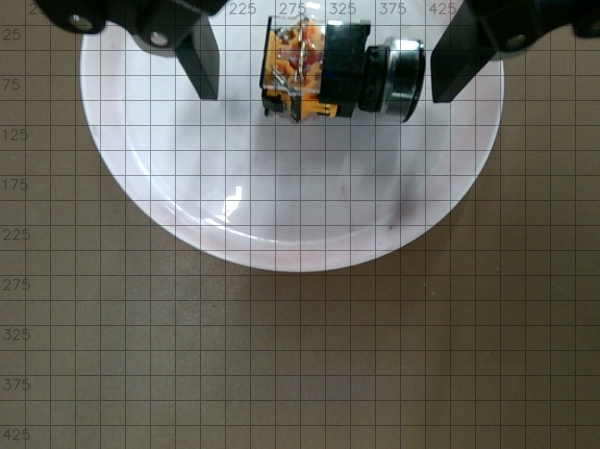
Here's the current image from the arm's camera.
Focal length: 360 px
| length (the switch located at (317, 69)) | 65 millimetres |
